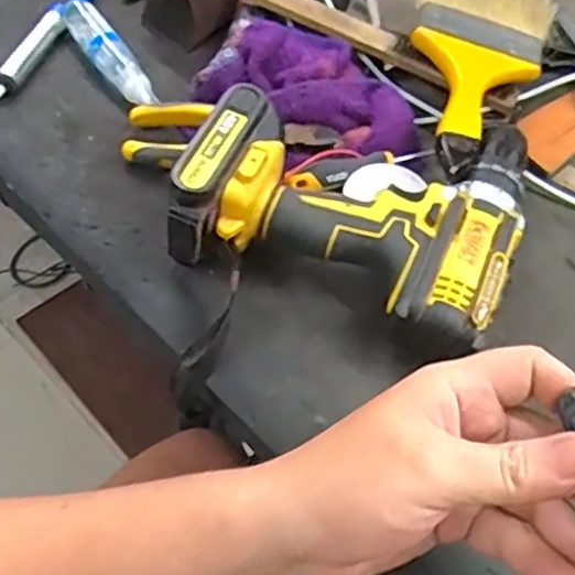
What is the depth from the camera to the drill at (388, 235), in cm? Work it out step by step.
Edges: (184, 149), (519, 244)
Real span across the view ~ 22.4 cm
Apparent span = sqrt((519 - 184)**2 + (244 - 149)**2) = 348 px
Focal length ~ 720 px
Depth = focal length * real span / apparent span = 720 * 22.4 / 348 = 46.3 cm
